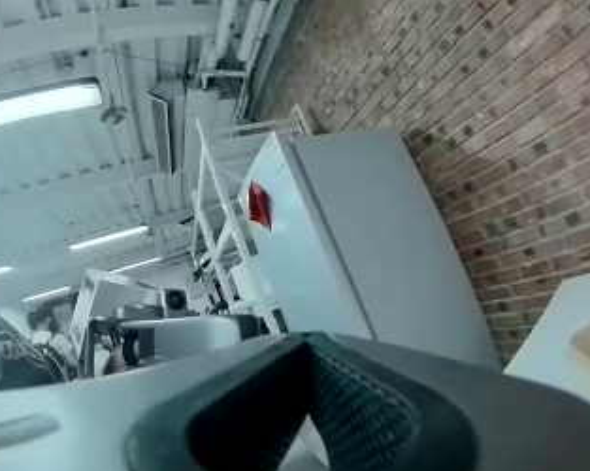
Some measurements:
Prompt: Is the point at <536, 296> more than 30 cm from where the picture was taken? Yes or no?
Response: Yes.

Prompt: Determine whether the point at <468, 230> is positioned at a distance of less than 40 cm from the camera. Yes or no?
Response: No.

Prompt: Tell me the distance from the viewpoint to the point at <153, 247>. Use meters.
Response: 3.881 m.

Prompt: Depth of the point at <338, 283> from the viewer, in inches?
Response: 29.2 in.

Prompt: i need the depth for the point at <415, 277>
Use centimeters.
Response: 84.6 cm.

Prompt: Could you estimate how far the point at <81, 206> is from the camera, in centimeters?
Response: 311.1 cm.

